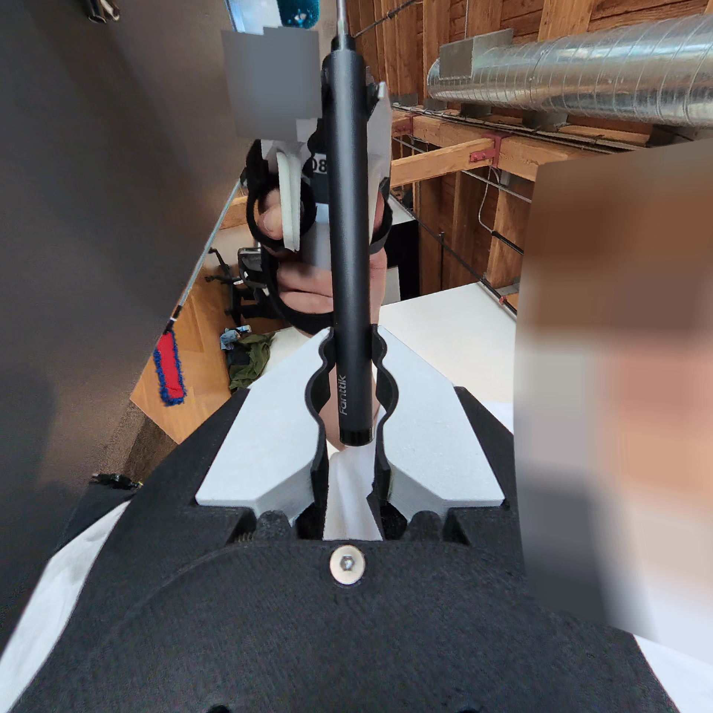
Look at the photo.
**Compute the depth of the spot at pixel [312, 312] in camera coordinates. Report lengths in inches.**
8.4 in or so.

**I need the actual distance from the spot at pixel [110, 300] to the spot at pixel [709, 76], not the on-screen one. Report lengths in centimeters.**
That's roughly 206.0 cm.

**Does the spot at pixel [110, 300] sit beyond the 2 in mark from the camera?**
Yes.

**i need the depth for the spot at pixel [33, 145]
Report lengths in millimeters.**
It's about 91 mm away.

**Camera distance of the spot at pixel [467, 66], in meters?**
Looks like 2.500 m.

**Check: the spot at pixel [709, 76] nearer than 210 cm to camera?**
Yes.

